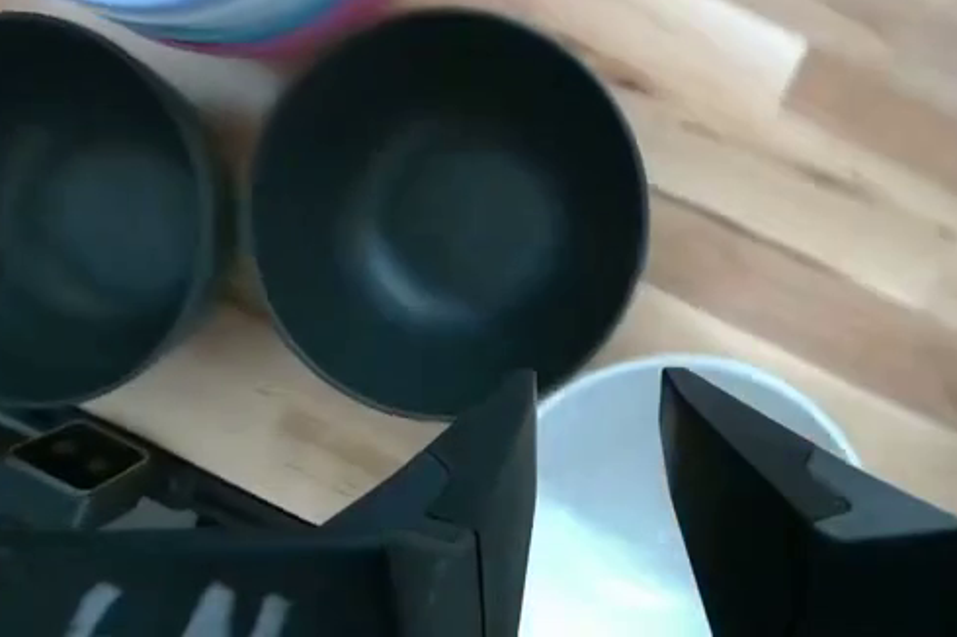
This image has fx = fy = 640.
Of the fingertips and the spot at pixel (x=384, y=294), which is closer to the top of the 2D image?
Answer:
The spot at pixel (x=384, y=294)
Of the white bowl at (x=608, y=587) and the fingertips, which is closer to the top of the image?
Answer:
The fingertips
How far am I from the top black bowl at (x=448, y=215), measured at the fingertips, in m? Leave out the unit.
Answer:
0.21
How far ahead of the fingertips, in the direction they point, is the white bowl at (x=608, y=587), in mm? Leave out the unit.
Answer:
145
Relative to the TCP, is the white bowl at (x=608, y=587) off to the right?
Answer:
Yep
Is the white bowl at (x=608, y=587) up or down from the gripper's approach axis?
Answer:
down
